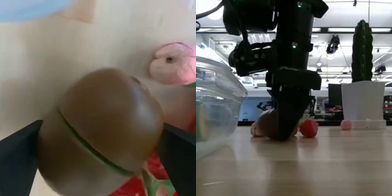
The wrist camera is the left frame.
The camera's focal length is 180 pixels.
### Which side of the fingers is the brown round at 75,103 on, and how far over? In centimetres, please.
1.6 cm left

